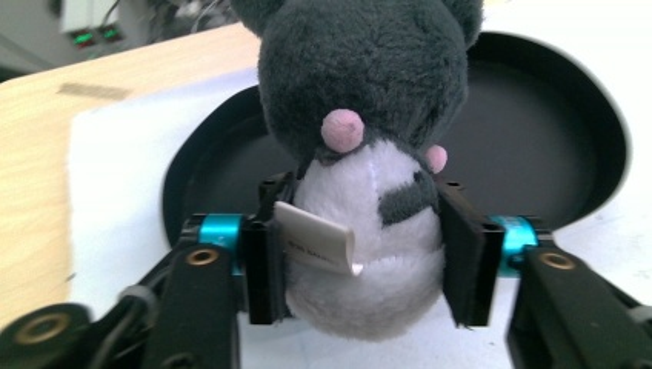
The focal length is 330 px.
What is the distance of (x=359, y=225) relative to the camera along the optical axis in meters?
0.073

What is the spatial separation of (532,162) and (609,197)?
0.048 m

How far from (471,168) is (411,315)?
0.178 m

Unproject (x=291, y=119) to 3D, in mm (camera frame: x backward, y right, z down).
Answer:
(-83, -9, -16)

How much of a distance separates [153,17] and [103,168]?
4.055 feet

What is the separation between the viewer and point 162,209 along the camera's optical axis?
197mm

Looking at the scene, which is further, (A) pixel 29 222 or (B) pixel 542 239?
(A) pixel 29 222

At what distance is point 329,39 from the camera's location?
7.4cm

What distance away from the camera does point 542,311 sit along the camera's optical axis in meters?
0.058

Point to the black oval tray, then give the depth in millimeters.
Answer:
(538,145), 237 millimeters

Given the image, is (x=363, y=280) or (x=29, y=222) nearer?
(x=363, y=280)

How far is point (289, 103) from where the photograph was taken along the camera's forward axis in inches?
3.18

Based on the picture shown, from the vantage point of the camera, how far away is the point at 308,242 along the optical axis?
75mm

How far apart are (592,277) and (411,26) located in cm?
6.3

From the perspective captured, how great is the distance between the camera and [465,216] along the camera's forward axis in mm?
77

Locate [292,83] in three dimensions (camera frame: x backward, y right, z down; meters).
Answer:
(-0.078, -0.008, -0.024)

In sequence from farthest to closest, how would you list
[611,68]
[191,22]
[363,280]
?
[191,22]
[611,68]
[363,280]

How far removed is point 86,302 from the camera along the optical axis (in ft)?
0.670
